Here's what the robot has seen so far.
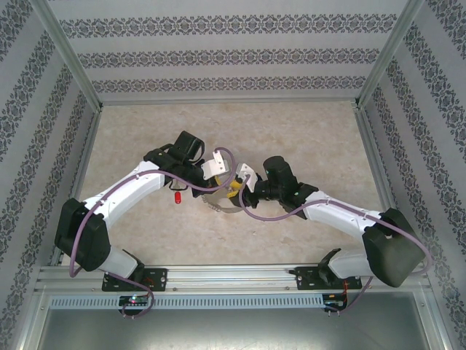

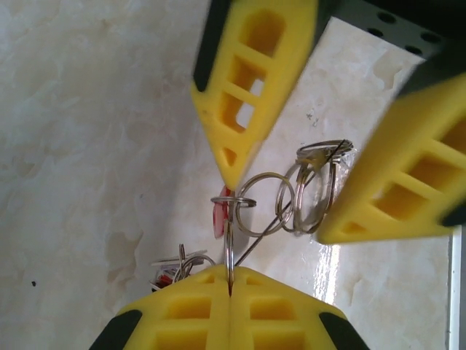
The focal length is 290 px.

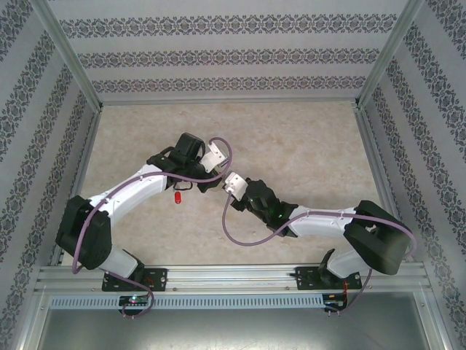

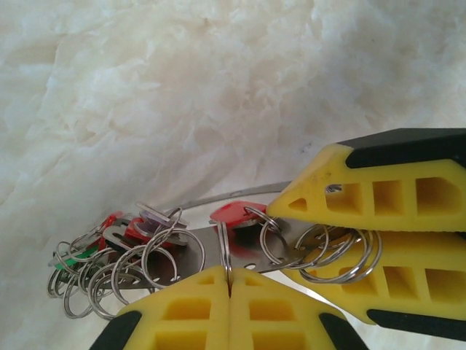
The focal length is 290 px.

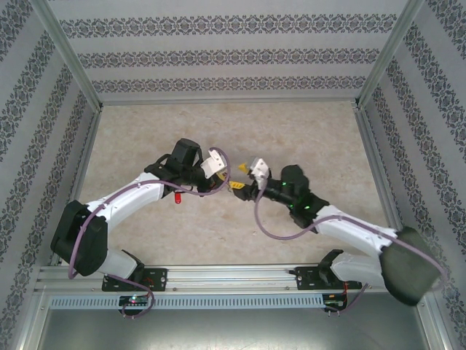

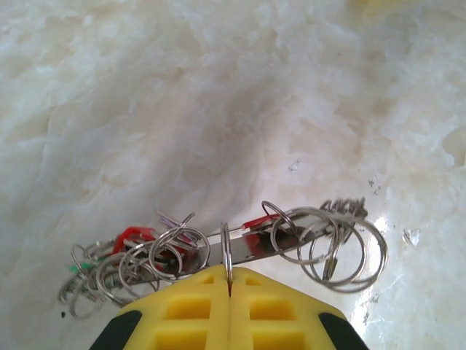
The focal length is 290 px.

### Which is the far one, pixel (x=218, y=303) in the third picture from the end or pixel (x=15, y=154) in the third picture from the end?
Pixel (x=15, y=154) in the third picture from the end is more distant.

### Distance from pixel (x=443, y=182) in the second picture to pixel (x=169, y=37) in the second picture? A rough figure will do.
My estimate is 27 cm.

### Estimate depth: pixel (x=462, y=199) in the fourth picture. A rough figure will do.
Pixel (x=462, y=199) in the fourth picture sits about 7 cm away.

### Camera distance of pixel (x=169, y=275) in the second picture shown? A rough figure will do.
About 23 cm.

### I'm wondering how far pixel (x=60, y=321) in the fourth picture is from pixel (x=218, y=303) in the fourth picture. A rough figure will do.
19 cm or so.

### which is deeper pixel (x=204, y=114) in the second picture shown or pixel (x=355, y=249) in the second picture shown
Pixel (x=355, y=249) in the second picture shown.

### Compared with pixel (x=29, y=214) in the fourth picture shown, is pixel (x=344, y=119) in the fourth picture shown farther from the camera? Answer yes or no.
yes

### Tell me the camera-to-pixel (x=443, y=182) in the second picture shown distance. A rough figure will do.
I'd estimate 7 cm.

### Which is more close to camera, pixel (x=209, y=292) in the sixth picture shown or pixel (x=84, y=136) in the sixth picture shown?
Looks like pixel (x=209, y=292) in the sixth picture shown.

